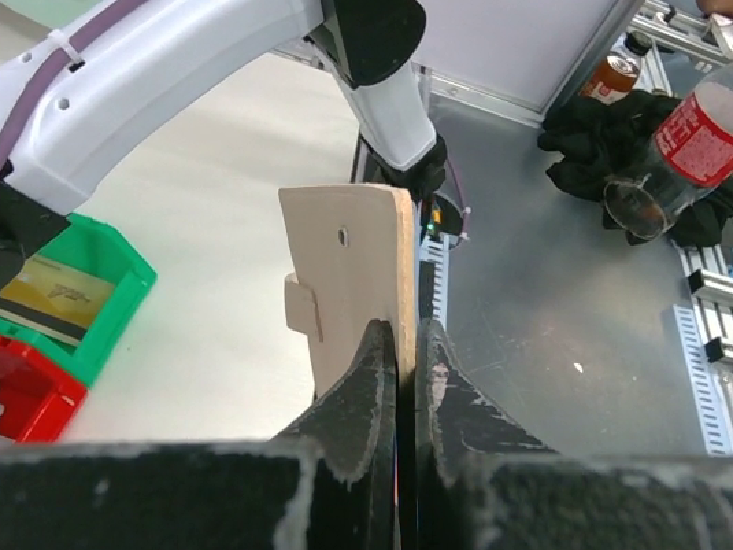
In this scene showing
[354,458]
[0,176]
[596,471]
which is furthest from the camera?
[0,176]

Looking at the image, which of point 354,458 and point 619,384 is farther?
point 619,384

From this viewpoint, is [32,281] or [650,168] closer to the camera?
[32,281]

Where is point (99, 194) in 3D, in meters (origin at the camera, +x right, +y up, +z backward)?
(-0.274, 0.084, -0.632)

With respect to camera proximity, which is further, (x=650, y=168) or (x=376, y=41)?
(x=650, y=168)

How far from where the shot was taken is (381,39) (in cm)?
36.1

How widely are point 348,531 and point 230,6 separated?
29.7cm

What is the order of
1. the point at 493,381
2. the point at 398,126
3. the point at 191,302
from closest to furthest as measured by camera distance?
the point at 398,126 → the point at 191,302 → the point at 493,381

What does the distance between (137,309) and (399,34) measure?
36.3cm

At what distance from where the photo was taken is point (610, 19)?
0.799 meters

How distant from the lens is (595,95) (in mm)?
894

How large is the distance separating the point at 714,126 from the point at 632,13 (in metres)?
0.238

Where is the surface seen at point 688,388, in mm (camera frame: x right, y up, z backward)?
(405, -143, -715)

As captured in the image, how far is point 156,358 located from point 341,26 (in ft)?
1.175

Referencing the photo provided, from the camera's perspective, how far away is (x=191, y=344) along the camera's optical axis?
572 millimetres

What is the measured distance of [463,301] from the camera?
690mm

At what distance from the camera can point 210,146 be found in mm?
710

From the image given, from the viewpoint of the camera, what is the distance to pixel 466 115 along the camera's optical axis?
0.885m

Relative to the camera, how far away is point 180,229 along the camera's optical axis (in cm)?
63.6

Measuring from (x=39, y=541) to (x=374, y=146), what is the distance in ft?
1.823

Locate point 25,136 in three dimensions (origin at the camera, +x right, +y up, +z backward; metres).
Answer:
(-0.155, 0.064, -0.282)

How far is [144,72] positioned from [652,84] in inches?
42.09

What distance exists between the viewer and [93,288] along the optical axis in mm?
567
